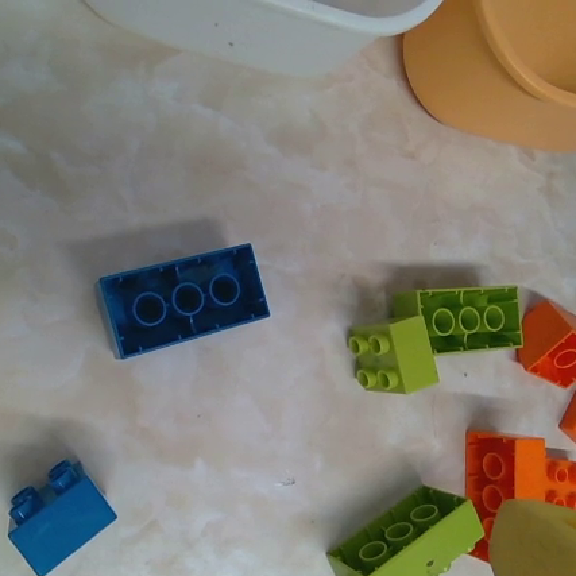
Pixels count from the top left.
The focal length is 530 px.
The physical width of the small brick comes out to 1.2 in.
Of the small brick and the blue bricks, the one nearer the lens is the small brick.
